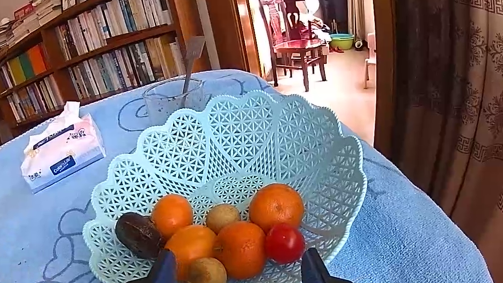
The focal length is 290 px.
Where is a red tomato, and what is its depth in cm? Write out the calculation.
Location: (284, 240)
Edge pixels: (275, 261), (294, 227)
Span in pixels = sqrt((294 - 275)^2 + (261 - 227)^2) = 39 px
Physical span: about 2.4 cm
Distance from the camera = focal length * physical span / span in pixels = 290 * 2.4 / 39 = 17.8 cm
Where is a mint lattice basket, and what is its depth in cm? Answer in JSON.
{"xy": [217, 154], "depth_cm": 28.5}
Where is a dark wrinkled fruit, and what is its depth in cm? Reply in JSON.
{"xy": [137, 232], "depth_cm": 18.9}
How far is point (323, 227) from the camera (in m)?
0.18
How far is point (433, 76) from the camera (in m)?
0.71
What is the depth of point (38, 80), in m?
1.41
